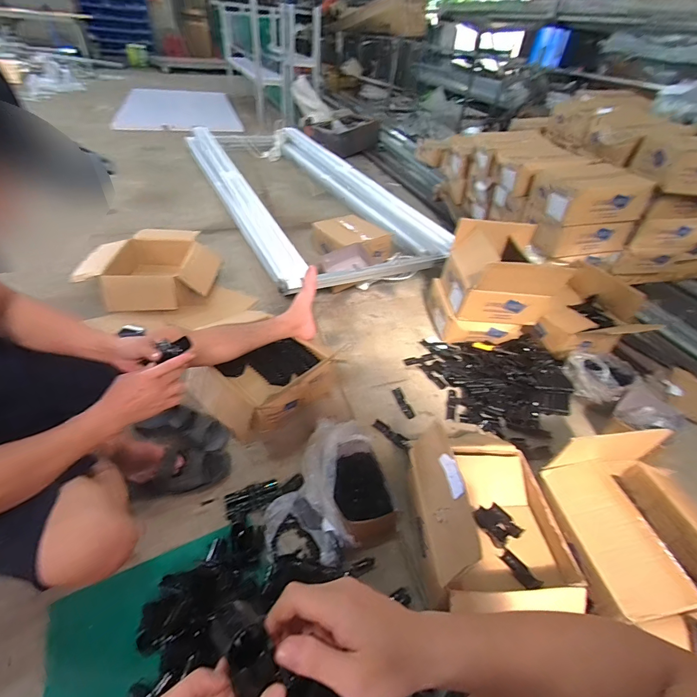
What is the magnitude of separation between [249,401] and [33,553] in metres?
0.556

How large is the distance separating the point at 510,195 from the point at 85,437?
1764mm

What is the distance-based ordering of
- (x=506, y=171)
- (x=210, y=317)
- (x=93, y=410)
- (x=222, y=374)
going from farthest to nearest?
(x=506, y=171)
(x=210, y=317)
(x=222, y=374)
(x=93, y=410)

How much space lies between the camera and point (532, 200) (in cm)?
150.4

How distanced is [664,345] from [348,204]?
1726mm

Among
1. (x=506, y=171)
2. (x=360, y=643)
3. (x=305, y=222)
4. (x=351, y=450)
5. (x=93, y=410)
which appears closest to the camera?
(x=360, y=643)

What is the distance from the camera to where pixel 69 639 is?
27.07 inches

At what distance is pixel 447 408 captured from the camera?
46.86 inches

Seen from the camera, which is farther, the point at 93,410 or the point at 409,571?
the point at 409,571

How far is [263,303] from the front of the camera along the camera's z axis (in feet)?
5.105

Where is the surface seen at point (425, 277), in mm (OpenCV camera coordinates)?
(363, -332, 1737)

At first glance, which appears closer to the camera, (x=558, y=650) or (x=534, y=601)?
(x=558, y=650)

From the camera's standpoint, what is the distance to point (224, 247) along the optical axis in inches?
72.52

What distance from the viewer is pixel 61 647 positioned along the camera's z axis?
0.680m

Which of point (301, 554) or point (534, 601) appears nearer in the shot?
point (534, 601)

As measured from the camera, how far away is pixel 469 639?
0.304m

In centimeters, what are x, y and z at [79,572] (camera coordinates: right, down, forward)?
(-38.0, 31.7, 52.2)

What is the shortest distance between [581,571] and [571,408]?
1.931ft

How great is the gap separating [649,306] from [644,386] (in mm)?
481

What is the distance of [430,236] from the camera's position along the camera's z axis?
1.706m

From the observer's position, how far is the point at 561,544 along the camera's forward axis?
2.552 ft

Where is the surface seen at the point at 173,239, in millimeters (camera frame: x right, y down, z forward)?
(-766, -476, 1618)

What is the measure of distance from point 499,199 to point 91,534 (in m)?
1.896
